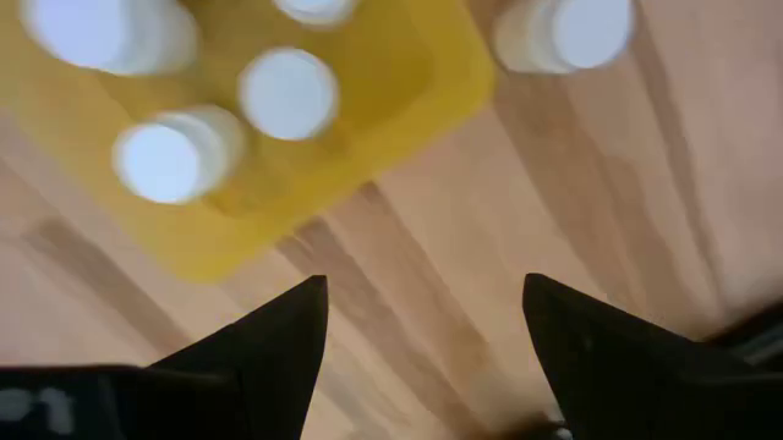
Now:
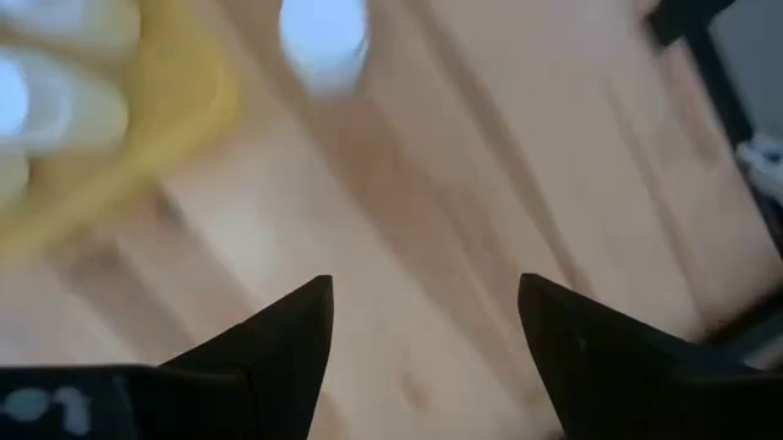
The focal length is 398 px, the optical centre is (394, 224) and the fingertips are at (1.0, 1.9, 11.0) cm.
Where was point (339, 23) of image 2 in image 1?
[603, 32]
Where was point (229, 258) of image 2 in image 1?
[417, 232]
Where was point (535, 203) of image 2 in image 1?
[687, 175]
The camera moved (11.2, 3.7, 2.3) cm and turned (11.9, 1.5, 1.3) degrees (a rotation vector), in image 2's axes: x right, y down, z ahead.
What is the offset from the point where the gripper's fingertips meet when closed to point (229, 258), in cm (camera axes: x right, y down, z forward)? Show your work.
In image 1: (417, 232)
Lens distortion: small
Without the rotation = (417, 232) rotated by (-11.9, -1.5, -1.3) degrees = (408, 316)
Disparity in x = 408 - 229 = 179 px
Pixels from centre = 408 - 394 = 14 px
Depth = (focal length * move right - pixels from centre * move ahead) / disparity = (398 * 11.2 - 14 * 2.3) / 179 = (4457.6 - 32.2) / 179 = 4425.4 / 179 = 24.7 cm
Right of the camera = (x - centre x) * depth / focal length = (229 - 394) * 24.7 / 398 = -10.2 cm
Down from the camera = (y - centre y) * depth / focal length = (258 - 224) * 24.7 / 398 = 2.1 cm
From the fingertips = (right, down, depth) - fingertips = (-10.2, 2.1, 24.7) - (1.0, 1.9, 11.0) = (-11.2, 0.2, 13.7) cm
Between the fingers? no
